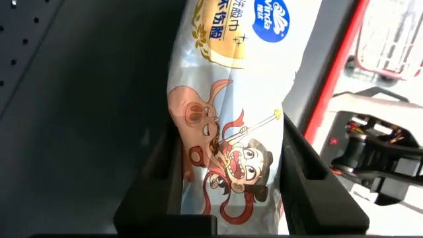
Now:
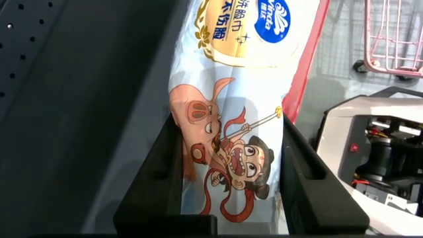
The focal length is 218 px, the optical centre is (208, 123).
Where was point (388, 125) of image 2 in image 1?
[366, 122]
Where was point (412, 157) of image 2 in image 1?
[380, 153]
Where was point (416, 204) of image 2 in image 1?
[376, 194]
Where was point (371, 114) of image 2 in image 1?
[353, 111]
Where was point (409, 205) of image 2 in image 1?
[371, 194]
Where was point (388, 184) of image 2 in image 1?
[357, 175]
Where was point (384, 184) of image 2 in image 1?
[353, 174]
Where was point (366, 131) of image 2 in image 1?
[346, 126]
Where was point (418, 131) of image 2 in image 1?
[390, 131]
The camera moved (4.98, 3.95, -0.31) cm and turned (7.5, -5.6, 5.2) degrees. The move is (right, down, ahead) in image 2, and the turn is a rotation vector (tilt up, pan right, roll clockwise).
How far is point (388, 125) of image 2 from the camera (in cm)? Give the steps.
In image 1: (366, 122)
Lens distortion: small
With the camera's turn undone = (366, 122) rotated by (-7.5, 5.6, -5.2) degrees = (402, 135)
Parallax in x = 402 - 388 = 14 px
Pixels from centre = 402 - 208 = 194 px
Depth = (focal length × move right - pixels from centre × move ahead) / parallax = (218 × 4.98 - 194 × (-0.31)) / 14 = (1085.64 - (-60.14)) / 14 = 1145.78 / 14 = 81.8 cm
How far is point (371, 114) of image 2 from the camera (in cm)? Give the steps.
In image 1: (353, 111)
Lens distortion: small
With the camera's turn undone = (353, 111) rotated by (-7.5, 5.6, -5.2) degrees = (385, 125)
Parallax in x = 385 - 371 = 14 px
Pixels from centre = 385 - 208 = 177 px
Depth = (focal length × move right - pixels from centre × move ahead) / parallax = (218 × 4.98 - 177 × (-0.31)) / 14 = (1085.64 - (-54.87)) / 14 = 1140.51 / 14 = 81.5 cm
